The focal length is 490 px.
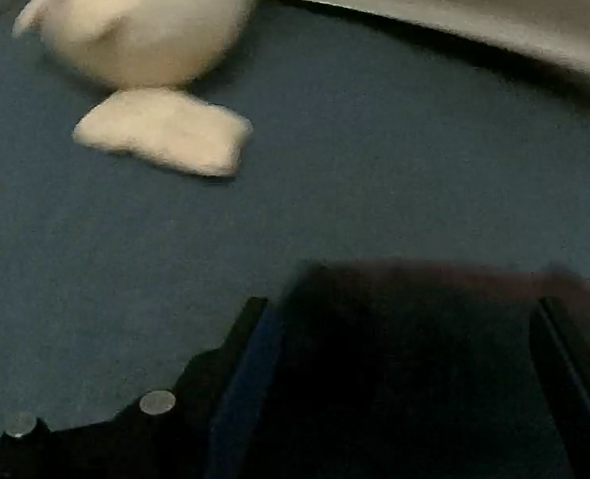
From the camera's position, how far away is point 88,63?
11.75 inches

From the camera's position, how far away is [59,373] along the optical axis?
0.746ft

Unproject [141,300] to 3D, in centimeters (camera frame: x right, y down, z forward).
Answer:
(-8.4, 3.4, 25.7)

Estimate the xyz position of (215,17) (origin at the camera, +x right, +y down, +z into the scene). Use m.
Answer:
(-0.057, -0.141, 0.294)

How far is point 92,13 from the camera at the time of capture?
10.11 inches

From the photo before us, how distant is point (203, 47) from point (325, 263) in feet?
0.537

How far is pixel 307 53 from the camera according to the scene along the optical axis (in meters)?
0.401

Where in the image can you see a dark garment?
(418, 351)

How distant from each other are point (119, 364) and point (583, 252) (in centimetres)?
31.1

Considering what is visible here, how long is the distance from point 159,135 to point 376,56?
0.719 feet

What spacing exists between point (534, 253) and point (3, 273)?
340mm

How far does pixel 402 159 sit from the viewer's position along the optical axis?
0.342 meters

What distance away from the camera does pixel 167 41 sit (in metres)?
0.285

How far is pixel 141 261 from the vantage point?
27.1cm

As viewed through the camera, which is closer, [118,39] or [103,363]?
[103,363]

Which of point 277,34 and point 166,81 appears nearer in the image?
point 166,81

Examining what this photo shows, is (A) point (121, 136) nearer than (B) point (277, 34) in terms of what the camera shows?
Yes

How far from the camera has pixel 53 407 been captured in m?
0.216
